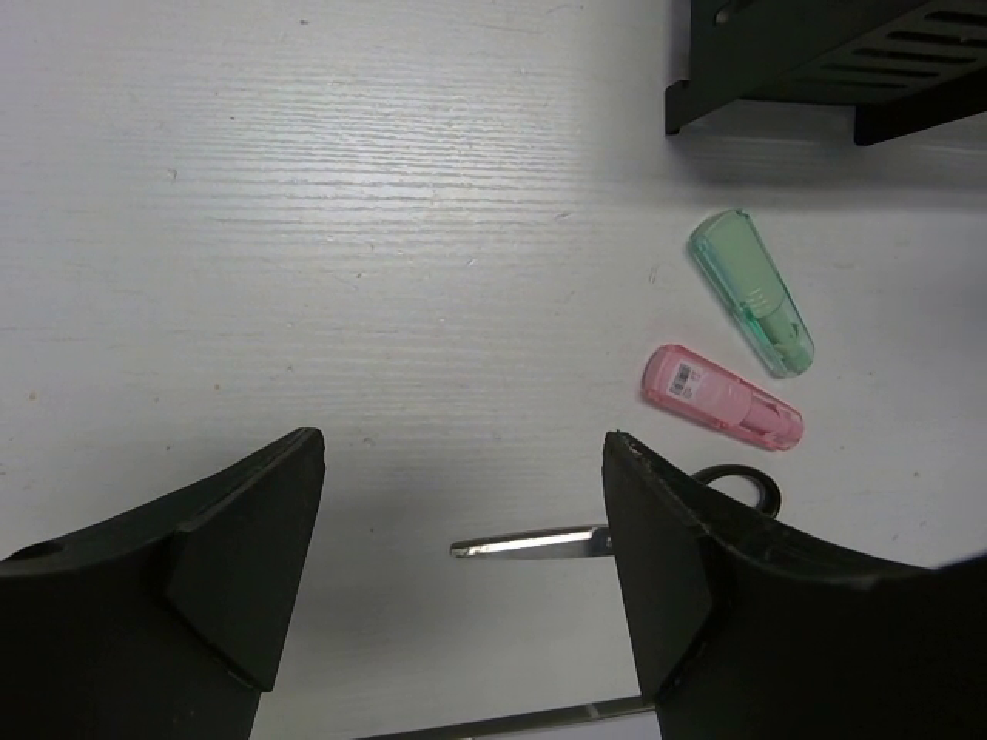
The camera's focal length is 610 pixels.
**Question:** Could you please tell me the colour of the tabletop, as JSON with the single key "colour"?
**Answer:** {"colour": "white"}

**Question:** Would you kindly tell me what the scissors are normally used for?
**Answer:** Cutting paper and similar materials

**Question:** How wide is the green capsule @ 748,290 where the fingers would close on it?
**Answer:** 1.0 inches.

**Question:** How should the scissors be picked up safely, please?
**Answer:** By the handles, with blades closed

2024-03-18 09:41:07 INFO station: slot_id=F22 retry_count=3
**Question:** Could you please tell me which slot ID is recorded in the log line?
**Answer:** F22

